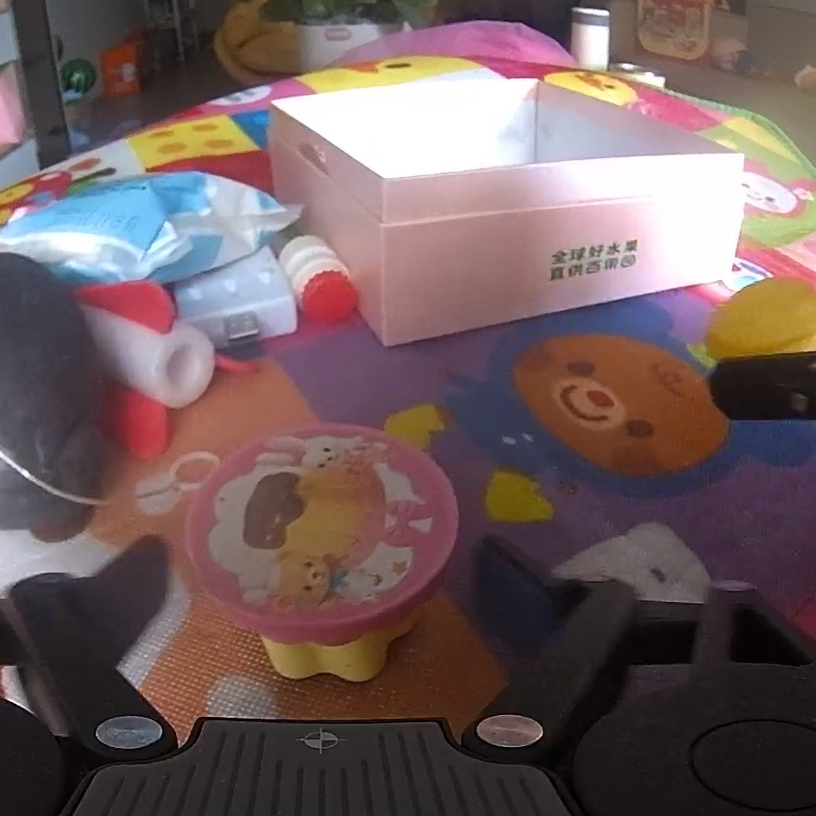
the small red-capped bottle at 317,276 distance from lens: 25.9 centimeters
the pink cartoon lid at 323,522 distance from lens: 12.7 centimeters
the black plush toy at 7,379 distance from lens: 16.5 centimeters
the box at 507,224 distance from lens: 23.4 centimeters
the white charger at 240,302 distance from lens: 25.8 centimeters
the blue-white bag at 136,224 distance from lens: 22.1 centimeters
3D distance between the blue-white bag at 136,224 and the black plush toy at 7,379: 8.2 centimeters
